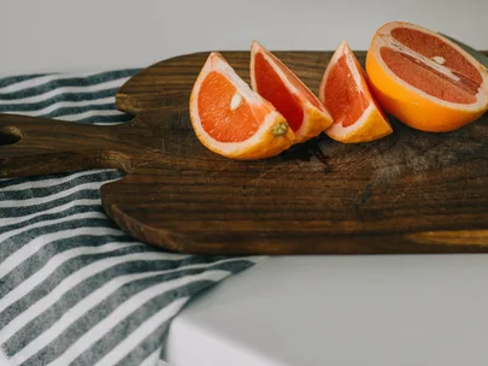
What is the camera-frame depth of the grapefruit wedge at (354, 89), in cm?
96.2
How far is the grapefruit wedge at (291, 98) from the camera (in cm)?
96.5
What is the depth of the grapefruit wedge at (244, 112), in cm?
94.1
